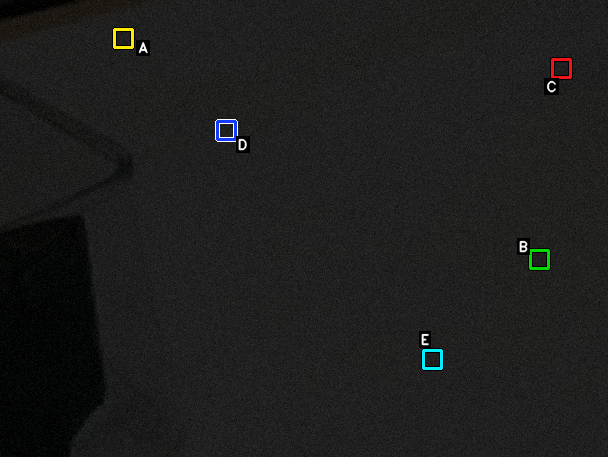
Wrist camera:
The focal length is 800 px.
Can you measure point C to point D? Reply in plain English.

About 16.8 centimeters.

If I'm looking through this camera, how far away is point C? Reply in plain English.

Its depth is about 37.9 centimeters.

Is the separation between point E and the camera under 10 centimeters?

No

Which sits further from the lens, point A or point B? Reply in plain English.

Point A lies farther out.

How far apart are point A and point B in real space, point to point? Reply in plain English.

The distance is about 27.1 centimeters.

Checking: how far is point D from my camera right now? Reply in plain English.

Estimated at 33.8 centimeters.

